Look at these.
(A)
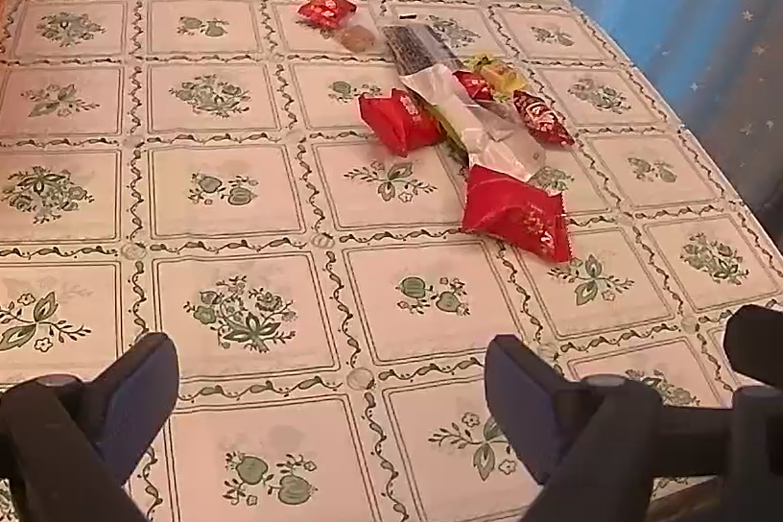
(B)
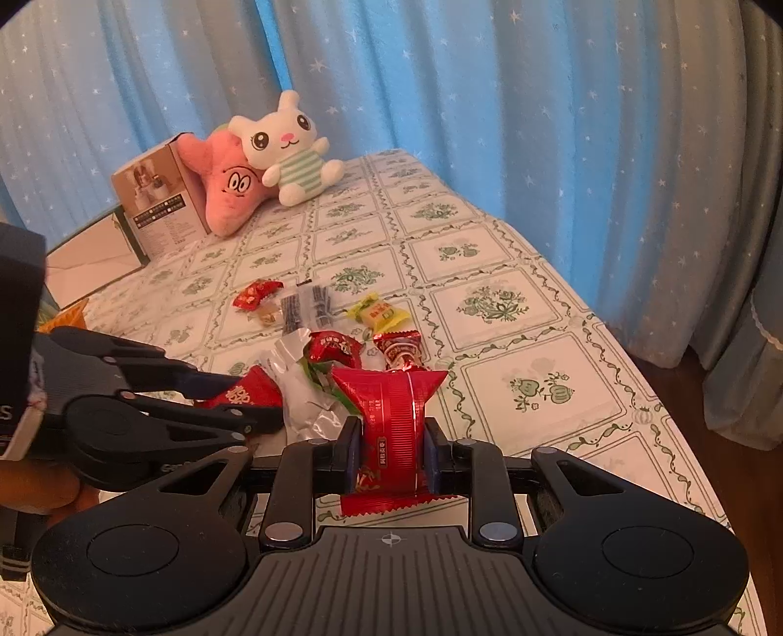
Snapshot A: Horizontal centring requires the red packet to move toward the left.
